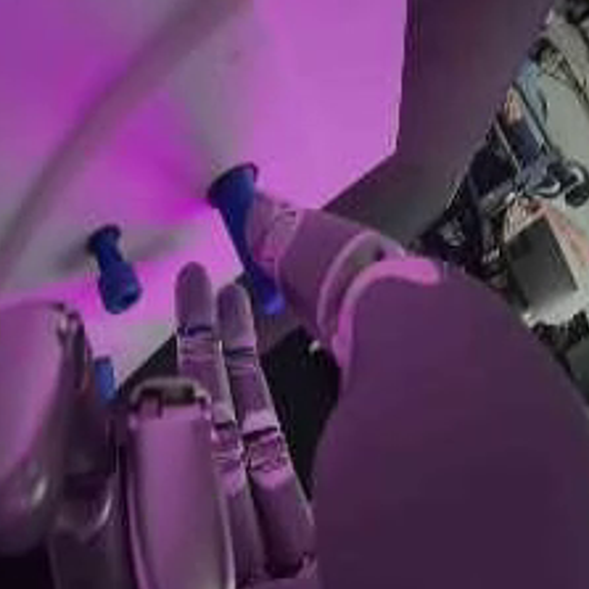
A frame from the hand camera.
Is the surface at (199, 67) farther from the camera than the surface at (379, 75)? Answer: Nope
Is the surface at (223, 30) farther from the camera than the surface at (310, 40)? Answer: Nope
Is the surface at (397, 157) farther from the camera than the surface at (437, 80)? Answer: Yep
How far back from the lens is the surface at (101, 331), in cm? Roughly is fine. Answer: 16 centimeters
